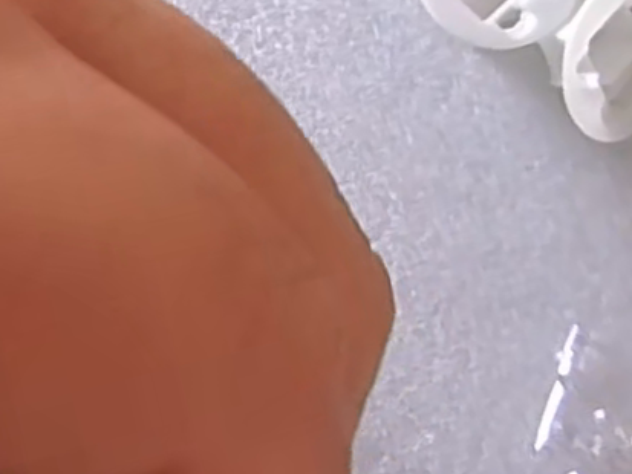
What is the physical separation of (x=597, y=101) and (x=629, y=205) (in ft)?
0.077

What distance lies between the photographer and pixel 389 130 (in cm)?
21.3

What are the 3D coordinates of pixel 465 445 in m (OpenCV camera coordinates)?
(0.029, 0.040, 0.196)

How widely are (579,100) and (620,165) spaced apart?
0.019 m

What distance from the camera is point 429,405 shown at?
0.198 metres

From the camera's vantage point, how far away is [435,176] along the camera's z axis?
0.688 ft

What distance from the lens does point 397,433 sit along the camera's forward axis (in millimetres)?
197

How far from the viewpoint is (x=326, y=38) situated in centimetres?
21.8

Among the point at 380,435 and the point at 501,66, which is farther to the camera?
the point at 501,66

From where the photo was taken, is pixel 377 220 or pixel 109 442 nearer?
pixel 109 442

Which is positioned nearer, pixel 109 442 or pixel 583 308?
pixel 109 442

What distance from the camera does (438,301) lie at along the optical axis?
204 mm

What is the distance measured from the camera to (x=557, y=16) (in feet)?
0.670

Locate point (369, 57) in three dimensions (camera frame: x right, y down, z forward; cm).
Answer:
(1.2, -3.9, 21.7)

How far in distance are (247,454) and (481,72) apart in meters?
0.168

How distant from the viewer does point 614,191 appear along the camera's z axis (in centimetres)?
21.1

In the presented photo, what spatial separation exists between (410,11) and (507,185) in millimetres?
45

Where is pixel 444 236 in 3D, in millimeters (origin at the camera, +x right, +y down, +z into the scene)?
(26, 0, 207)

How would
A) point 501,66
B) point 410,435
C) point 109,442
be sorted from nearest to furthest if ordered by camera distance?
point 109,442, point 410,435, point 501,66

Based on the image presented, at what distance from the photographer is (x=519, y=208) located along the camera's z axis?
0.685 feet

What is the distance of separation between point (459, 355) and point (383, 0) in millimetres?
79

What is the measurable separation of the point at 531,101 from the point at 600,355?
2.18 inches

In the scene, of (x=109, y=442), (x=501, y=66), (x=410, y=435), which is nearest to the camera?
(x=109, y=442)
